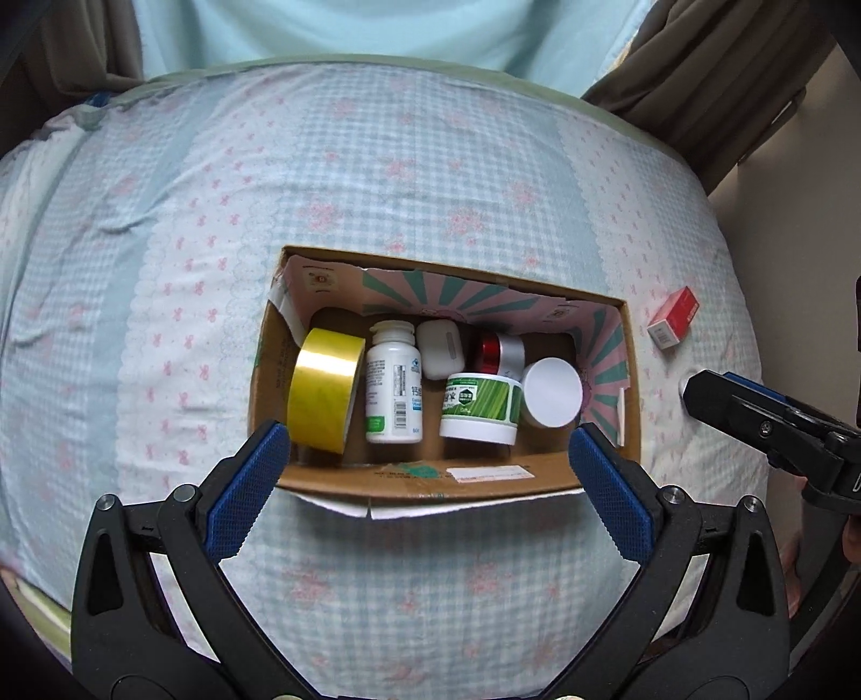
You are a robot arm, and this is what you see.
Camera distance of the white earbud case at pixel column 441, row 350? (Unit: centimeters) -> 31.6 cm
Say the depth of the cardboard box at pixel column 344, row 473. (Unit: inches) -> 9.1 in
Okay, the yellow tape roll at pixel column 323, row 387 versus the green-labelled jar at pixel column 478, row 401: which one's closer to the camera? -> The yellow tape roll
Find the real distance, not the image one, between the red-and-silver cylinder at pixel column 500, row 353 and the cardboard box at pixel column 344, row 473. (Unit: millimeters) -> 169 mm
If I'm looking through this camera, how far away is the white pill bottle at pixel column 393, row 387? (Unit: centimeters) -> 26.7 cm
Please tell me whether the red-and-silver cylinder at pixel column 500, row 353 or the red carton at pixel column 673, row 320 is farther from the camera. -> The red carton
